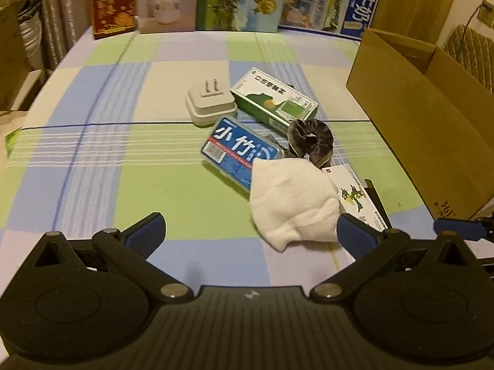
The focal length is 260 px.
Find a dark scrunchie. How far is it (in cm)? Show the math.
Pixel: (310, 136)
Endpoints: (288, 128), (333, 151)
Apparent size = √((333 − 288)² + (151 − 128)²) = 51 px
Actual size ≈ 5.9 cm
Depth = focal length × actual size / apparent size = 260 × 5.9 / 51 = 30.1 cm
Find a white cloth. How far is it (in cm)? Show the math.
Pixel: (294, 200)
Endpoints: (250, 205), (338, 203)
Apparent size = √((338 − 250)² + (205 − 203)²) = 88 px
Actual size ≈ 8.0 cm
Depth = focal length × actual size / apparent size = 260 × 8.0 / 88 = 23.6 cm
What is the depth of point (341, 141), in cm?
36.4
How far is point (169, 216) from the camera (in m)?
0.248
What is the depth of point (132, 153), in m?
0.297
